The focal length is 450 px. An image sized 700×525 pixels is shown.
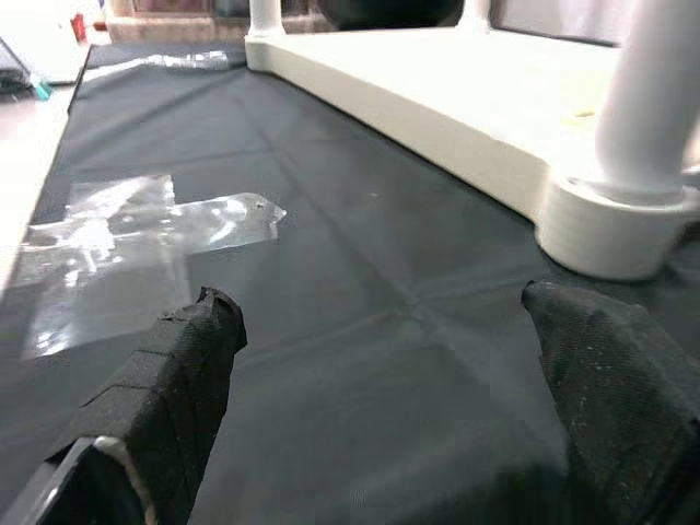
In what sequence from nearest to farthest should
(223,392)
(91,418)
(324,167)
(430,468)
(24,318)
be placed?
(91,418), (223,392), (430,468), (24,318), (324,167)

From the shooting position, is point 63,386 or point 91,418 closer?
point 91,418

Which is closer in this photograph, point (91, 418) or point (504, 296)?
point (91, 418)

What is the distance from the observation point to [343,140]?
0.329 metres

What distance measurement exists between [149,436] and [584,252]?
0.595ft

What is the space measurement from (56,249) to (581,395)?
220mm

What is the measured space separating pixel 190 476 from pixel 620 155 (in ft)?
0.593

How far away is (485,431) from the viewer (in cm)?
13.3

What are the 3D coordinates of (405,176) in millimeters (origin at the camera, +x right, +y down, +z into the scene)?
(31, -53, 277)

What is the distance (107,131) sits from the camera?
344 millimetres

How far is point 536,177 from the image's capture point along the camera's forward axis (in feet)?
0.722

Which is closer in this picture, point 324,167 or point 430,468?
point 430,468

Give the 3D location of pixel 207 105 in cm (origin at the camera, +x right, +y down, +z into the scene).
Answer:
(-13.3, -14.1, 40.2)

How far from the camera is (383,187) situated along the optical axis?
0.870 feet

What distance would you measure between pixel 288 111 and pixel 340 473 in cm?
33.7

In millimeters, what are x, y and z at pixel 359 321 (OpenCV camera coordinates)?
(2, 23, 171)

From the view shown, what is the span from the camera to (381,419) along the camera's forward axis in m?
0.135

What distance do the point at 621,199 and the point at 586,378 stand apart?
0.123 meters

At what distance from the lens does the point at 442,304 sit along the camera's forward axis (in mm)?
181

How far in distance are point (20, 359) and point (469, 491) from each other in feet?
0.501

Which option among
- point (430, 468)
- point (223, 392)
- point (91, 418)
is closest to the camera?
point (91, 418)

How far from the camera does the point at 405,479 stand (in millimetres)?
120

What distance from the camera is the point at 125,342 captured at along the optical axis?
6.39 inches
